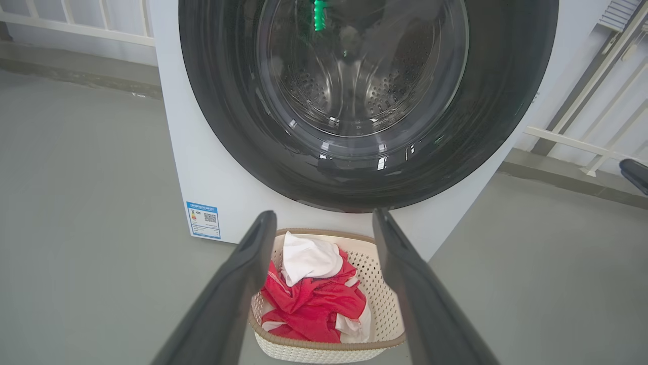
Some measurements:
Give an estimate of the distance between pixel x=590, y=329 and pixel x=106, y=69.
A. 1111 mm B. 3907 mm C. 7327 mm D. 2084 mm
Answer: D
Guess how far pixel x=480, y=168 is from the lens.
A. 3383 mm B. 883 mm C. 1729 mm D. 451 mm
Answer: D
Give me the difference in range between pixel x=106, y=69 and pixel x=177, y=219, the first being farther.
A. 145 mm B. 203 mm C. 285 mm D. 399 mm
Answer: D
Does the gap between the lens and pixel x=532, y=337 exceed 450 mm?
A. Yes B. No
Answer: A
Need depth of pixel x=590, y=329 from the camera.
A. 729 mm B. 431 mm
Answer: A
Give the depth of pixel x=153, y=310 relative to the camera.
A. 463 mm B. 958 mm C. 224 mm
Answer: A
